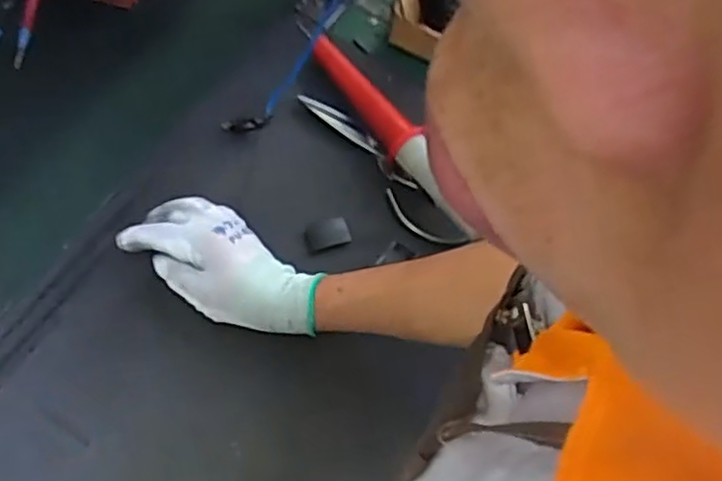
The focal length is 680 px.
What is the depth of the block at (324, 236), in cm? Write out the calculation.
Opposite edges: (304, 242), (349, 228)
Actual span ≈ 4.1 cm
Span in the image = √((349 - 304)² + (242 - 228)²) = 47 px
Distance = focal length · actual span / span in the image = 680 · 4.1 / 47 = 59.3 cm
